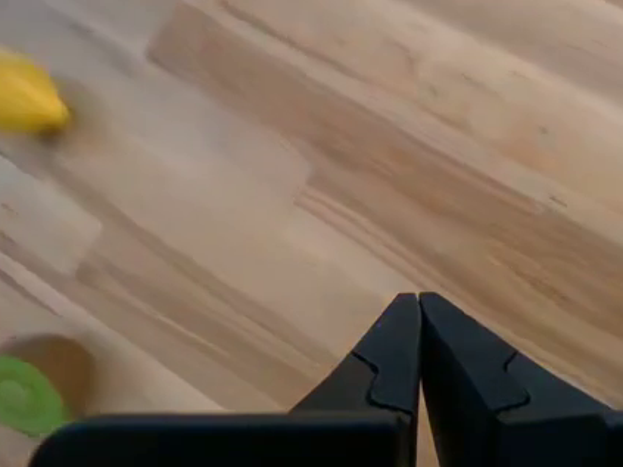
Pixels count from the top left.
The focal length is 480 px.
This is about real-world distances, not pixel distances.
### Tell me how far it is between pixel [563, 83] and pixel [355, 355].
around 0.213 m

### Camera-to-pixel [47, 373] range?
around 0.241 m

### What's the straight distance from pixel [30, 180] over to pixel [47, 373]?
around 0.120 m

